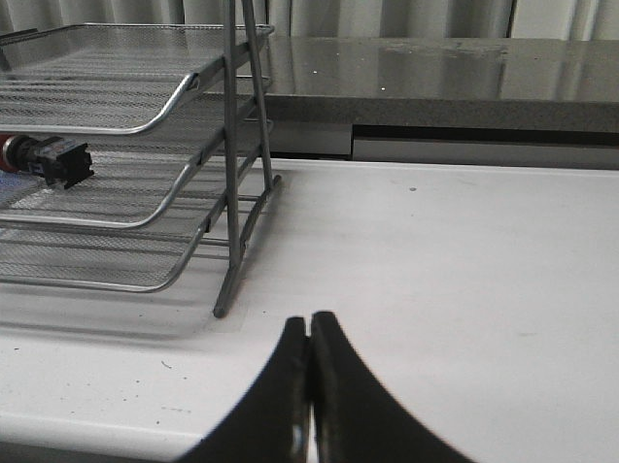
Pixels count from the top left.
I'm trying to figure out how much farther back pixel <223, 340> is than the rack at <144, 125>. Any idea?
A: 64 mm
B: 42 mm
A: 64 mm
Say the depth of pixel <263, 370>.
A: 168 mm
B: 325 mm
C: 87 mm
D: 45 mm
C: 87 mm
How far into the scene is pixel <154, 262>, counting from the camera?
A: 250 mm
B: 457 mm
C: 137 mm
B: 457 mm
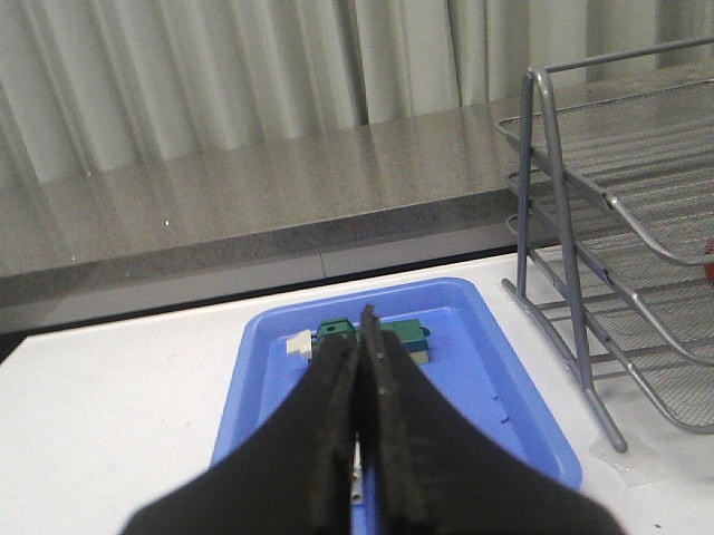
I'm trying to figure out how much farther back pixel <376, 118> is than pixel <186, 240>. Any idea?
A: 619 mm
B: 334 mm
A: 619 mm
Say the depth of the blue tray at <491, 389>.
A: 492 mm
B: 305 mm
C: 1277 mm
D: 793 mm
A: 492 mm
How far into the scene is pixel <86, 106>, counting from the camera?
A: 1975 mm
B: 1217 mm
B: 1217 mm
